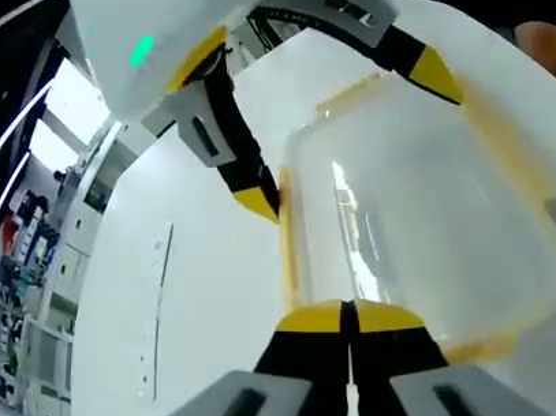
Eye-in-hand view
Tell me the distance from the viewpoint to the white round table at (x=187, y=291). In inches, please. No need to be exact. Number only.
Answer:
15
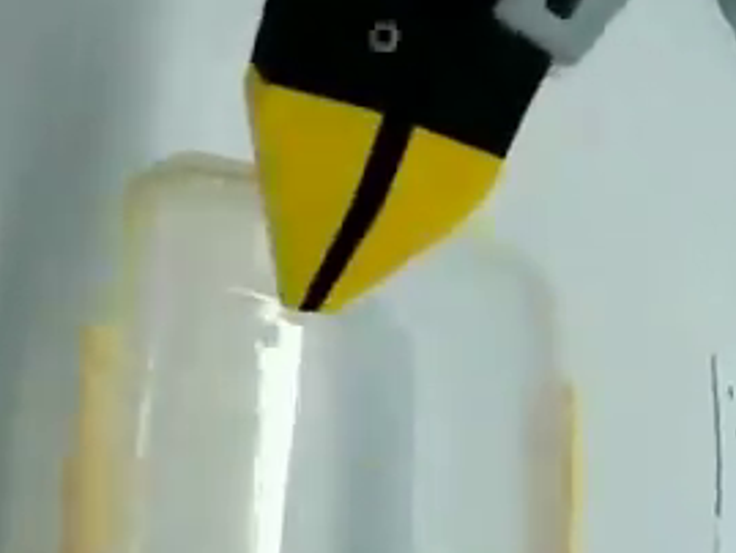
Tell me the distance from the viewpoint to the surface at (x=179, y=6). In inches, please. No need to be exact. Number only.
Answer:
9
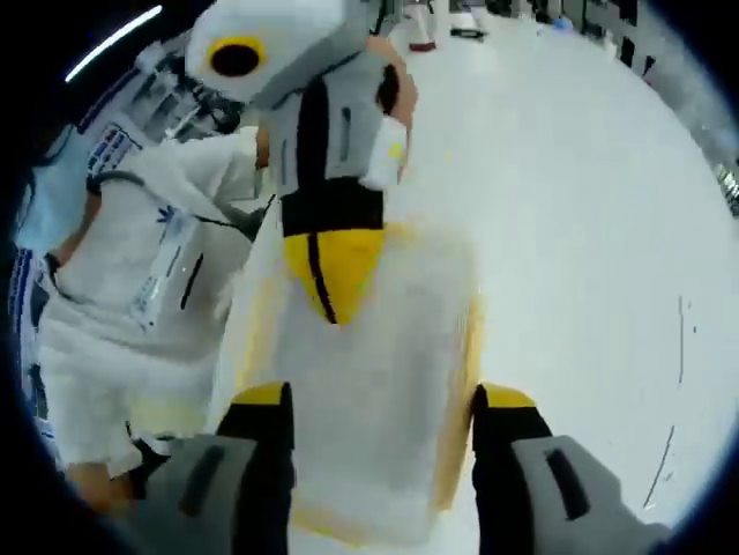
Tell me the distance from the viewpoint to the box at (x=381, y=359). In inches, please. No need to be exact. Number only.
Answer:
8
